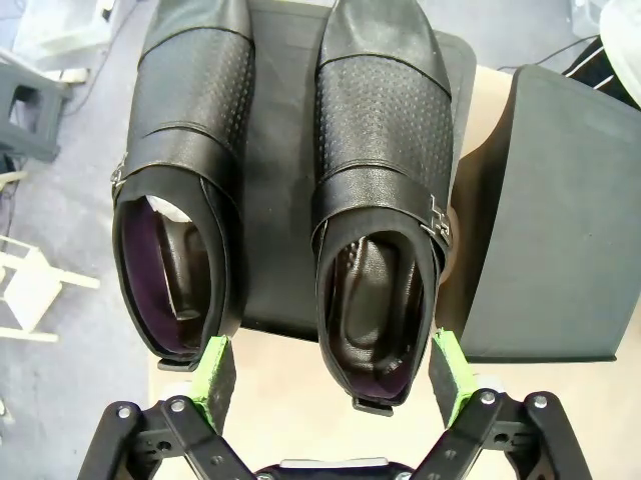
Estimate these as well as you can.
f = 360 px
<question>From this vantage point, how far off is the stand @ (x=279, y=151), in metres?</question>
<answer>0.248m</answer>
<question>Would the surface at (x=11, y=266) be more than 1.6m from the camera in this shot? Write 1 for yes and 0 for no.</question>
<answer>0</answer>
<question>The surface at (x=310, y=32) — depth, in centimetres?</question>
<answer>22.1cm</answer>
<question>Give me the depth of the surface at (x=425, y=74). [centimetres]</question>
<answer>19.8cm</answer>
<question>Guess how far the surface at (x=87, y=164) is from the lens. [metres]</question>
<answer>1.214m</answer>
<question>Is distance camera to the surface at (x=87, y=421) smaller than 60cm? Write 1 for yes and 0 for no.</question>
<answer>0</answer>
